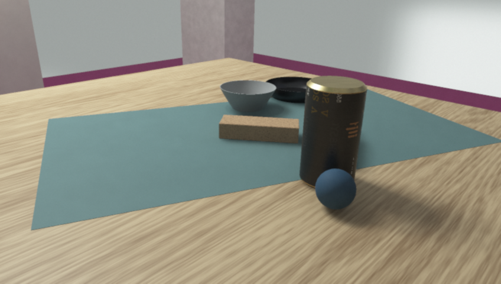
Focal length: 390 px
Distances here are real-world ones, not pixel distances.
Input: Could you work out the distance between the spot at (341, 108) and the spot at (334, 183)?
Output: 3.1 inches
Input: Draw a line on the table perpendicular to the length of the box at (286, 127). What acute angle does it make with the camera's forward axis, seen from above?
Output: 6°
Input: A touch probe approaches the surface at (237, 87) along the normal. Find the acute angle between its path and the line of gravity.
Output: 60°
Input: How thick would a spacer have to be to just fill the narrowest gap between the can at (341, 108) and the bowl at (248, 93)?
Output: 8.7 inches
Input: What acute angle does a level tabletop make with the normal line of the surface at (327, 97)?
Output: 0°
